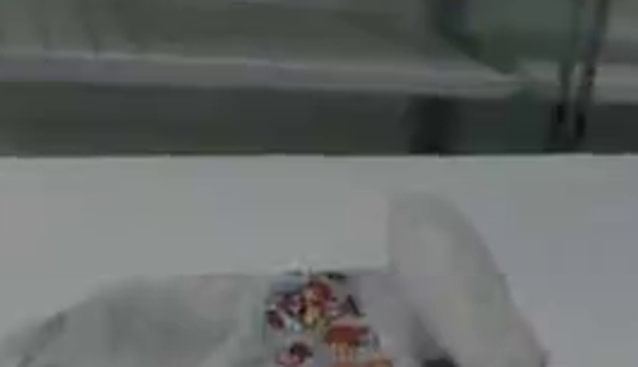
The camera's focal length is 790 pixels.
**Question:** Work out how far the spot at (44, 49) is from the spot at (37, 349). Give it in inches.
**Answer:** The distance separating the spot at (44, 49) and the spot at (37, 349) is roughly 31.6 in.

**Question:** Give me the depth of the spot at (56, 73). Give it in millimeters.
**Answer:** In camera coordinates, the spot at (56, 73) has a depth of 1068 mm.

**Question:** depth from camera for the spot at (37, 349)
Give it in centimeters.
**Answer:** The depth of the spot at (37, 349) is 35.8 cm.

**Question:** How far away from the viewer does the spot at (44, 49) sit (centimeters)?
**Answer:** The depth of the spot at (44, 49) is 108.7 cm.

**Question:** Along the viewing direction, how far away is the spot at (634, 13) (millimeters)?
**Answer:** The spot at (634, 13) lies at roughly 1814 mm from the camera.

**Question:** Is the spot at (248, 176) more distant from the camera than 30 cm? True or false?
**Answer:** true

